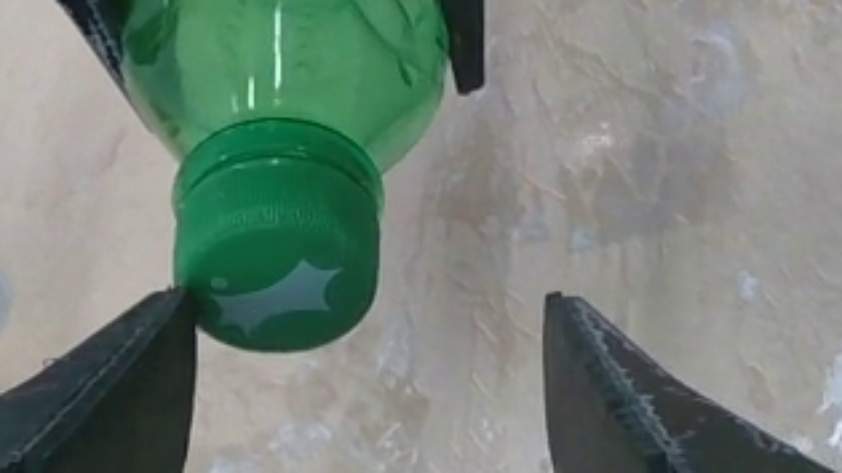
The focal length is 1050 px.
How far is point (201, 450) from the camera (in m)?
0.35
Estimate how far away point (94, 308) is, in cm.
38.8
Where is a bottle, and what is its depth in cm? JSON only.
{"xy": [284, 41], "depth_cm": 16.7}
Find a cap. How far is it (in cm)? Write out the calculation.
Pixel: (279, 196)
Edge pixels: (277, 121), (277, 351)
Apparent span = 351 - 121 = 230 px
Real span ~ 3.3 cm
Distance from the camera = focal length * real span / apparent span = 1050 * 3.3 / 230 = 15.1 cm
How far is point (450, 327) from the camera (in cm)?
34.0
